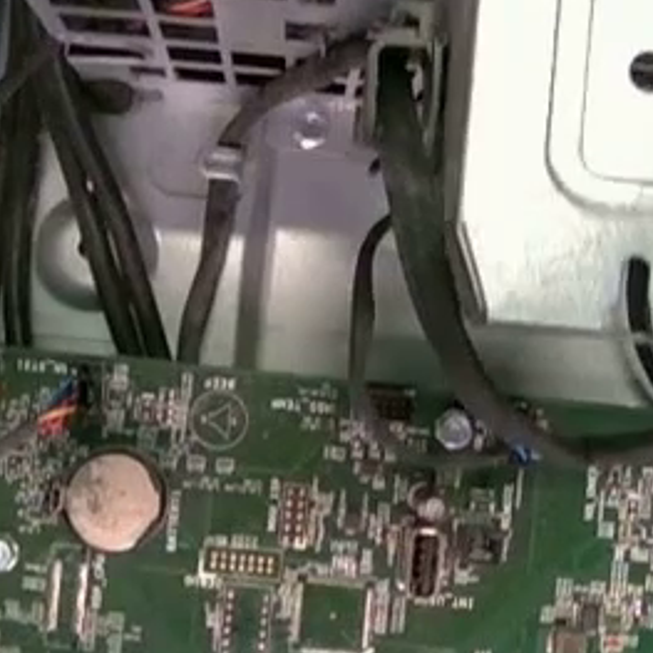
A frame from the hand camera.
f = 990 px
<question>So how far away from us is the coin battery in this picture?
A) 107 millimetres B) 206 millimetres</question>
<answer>B</answer>
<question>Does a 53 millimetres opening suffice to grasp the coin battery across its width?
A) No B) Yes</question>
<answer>B</answer>
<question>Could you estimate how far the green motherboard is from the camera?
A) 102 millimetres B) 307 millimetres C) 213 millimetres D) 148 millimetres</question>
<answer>C</answer>
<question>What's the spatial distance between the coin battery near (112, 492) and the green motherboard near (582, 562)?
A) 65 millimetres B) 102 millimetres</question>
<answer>B</answer>
